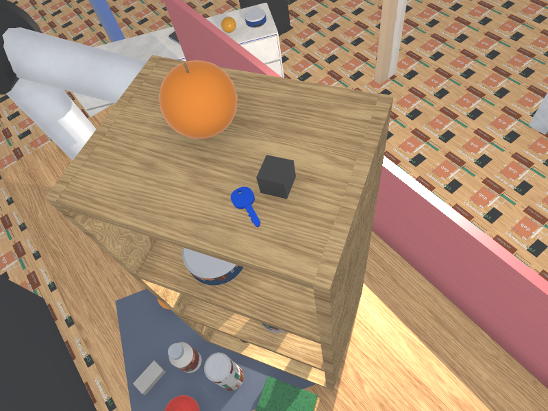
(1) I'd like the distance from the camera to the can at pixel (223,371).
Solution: Around 775 millimeters
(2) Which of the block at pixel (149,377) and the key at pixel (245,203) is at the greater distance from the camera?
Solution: The block
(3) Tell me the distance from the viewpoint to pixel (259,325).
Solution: Around 730 millimeters
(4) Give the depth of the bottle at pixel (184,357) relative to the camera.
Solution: Around 844 millimeters
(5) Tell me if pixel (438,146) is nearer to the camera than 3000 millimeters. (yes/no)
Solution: Yes
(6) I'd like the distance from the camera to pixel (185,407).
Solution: Around 819 millimeters
